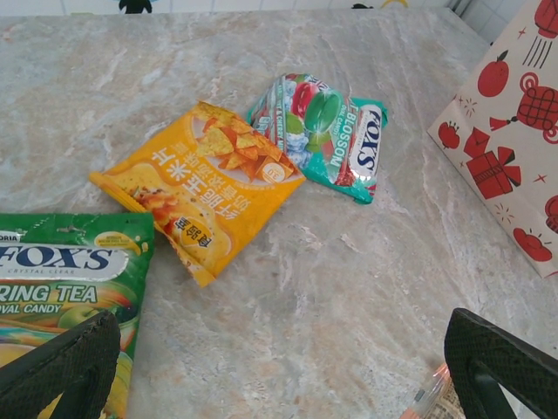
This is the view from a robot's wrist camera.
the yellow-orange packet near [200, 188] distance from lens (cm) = 29.3
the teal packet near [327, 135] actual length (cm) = 14.1
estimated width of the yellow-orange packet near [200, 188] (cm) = 12.4
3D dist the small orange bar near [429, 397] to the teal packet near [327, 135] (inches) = 9.5
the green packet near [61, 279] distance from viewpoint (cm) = 21.9
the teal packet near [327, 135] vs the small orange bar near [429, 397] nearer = small orange bar
